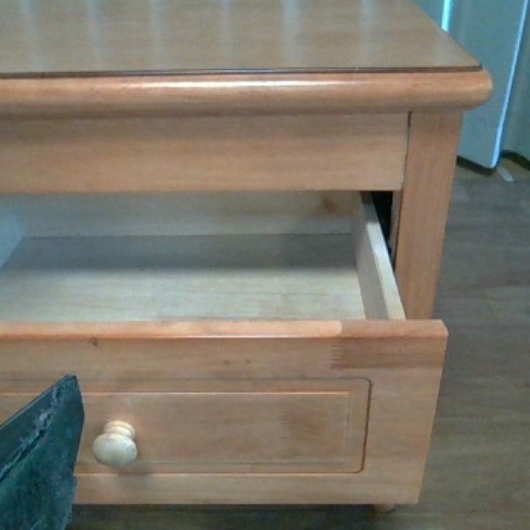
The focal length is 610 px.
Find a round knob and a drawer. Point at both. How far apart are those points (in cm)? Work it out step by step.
Round knob: pixel (115, 449), depth ≈ 33.6 cm
Drawer: pixel (225, 324), depth ≈ 32.4 cm
Difference across the image ≈ 9.4 cm
Depth difference = 33.6 − 32.4 = 1.2 cm
Straight-line distance = √(difference across the image² + depth difference²) = √(9.4² + 1.2²) = 9.5 cm
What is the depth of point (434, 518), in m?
0.664
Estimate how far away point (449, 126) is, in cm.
42.0
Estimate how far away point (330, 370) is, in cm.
33.0
